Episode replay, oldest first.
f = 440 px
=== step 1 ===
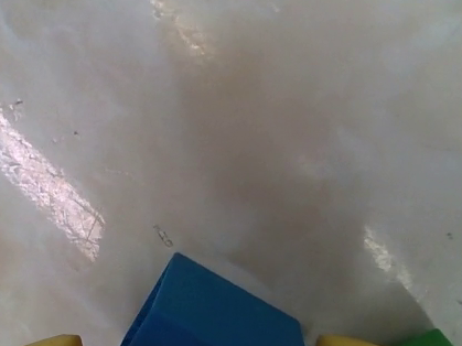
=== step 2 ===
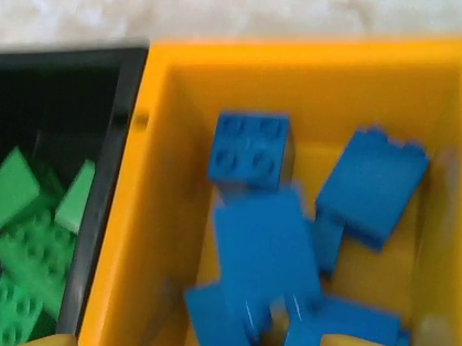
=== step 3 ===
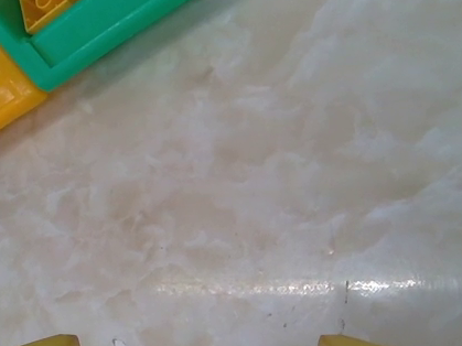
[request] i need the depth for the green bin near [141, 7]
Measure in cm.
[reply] 22.2cm
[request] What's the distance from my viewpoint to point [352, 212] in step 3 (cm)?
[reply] 19.1cm
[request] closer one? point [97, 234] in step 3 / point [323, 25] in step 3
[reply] point [323, 25] in step 3
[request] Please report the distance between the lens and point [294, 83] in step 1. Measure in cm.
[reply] 10.5cm
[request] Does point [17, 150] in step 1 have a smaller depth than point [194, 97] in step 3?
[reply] yes
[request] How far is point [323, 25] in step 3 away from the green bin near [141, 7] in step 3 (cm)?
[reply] 9.1cm
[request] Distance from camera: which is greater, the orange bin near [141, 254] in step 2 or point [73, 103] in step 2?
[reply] point [73, 103] in step 2
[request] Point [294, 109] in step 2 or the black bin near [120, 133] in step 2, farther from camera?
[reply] point [294, 109] in step 2
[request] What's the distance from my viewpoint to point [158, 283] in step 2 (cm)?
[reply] 17.2cm
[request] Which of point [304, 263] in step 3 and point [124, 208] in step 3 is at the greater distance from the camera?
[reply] point [124, 208] in step 3
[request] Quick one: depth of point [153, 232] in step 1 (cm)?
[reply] 11.2cm
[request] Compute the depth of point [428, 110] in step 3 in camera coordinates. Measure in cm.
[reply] 18.6cm
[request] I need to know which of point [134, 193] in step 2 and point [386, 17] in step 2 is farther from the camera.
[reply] point [386, 17] in step 2
